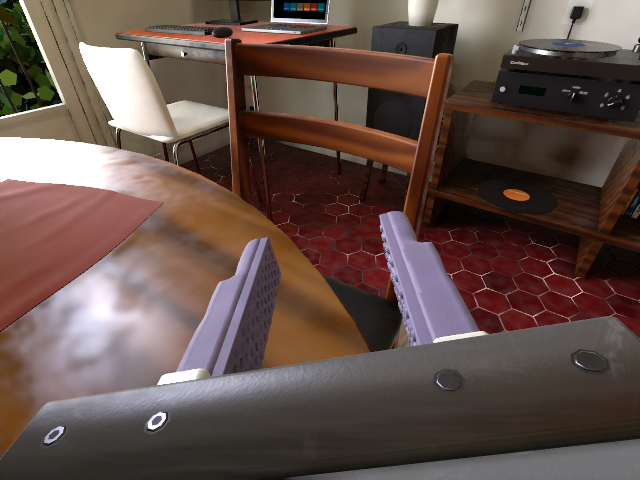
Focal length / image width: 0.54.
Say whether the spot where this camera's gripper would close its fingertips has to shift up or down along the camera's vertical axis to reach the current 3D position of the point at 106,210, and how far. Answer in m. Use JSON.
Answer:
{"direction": "up", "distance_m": 0.030}

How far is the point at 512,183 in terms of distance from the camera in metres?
1.540

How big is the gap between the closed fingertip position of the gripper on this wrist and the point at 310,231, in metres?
1.460

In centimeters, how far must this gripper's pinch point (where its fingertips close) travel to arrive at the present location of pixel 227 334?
6.5

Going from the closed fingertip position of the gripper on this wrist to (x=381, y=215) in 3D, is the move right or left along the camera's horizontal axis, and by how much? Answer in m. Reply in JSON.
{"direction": "right", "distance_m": 0.022}

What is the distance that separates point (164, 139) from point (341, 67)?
0.986 metres

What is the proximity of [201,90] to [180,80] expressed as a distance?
156 millimetres

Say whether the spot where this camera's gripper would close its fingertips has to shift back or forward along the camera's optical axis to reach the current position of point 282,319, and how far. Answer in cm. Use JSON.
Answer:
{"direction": "forward", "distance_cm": 6.9}

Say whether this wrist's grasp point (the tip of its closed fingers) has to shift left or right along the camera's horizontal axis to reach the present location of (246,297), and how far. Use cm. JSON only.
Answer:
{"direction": "left", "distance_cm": 2.7}

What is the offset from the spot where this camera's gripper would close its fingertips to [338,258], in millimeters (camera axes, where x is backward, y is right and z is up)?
(-1300, 73, -74)

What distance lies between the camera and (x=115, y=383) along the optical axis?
187mm

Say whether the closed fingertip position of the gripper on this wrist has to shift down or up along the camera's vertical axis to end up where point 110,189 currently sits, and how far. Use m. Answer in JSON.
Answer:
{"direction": "up", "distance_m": 0.055}

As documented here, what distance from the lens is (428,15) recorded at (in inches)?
52.36

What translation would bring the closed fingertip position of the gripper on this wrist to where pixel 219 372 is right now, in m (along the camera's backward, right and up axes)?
(0.065, -0.028, -0.031)

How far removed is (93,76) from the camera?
51.37 inches

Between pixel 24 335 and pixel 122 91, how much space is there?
4.213ft

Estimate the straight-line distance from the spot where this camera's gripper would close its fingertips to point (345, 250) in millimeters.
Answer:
1347

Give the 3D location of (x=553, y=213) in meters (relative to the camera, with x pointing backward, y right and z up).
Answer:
(-1.345, 0.892, 0.101)

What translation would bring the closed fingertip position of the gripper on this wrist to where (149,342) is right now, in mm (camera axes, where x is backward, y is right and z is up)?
(-55, -104, -58)

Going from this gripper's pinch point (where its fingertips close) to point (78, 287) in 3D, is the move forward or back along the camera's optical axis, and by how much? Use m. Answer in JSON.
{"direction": "forward", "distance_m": 0.094}
